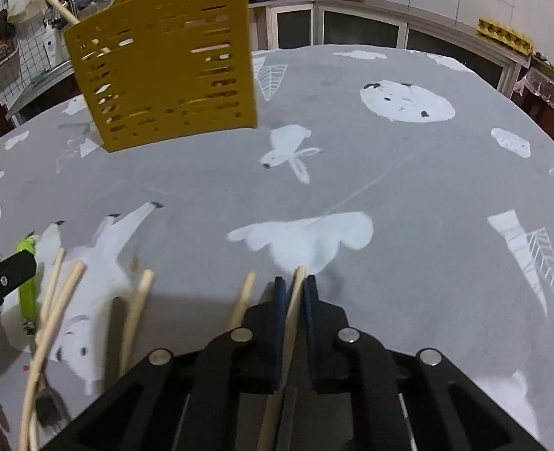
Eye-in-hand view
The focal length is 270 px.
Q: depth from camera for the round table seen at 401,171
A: The distance from the camera to the round table seen at 401,171 is 16.9 cm.
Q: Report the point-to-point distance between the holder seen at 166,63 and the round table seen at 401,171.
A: A straight line from the holder seen at 166,63 to the round table seen at 401,171 would be 19.0 cm long.
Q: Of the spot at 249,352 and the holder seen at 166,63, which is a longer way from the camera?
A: Between the holder seen at 166,63 and the spot at 249,352, the one that lies farther from the camera is the holder seen at 166,63.
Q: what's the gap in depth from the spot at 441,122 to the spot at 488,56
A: The distance from the camera to the spot at 488,56 minus the distance to the spot at 441,122 comes out to 39.9 cm.
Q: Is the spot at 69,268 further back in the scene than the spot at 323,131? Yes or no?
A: No.
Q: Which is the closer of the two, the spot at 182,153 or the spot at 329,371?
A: Weighing the spot at 182,153 against the spot at 329,371 for camera distance, the nearer is the spot at 329,371.
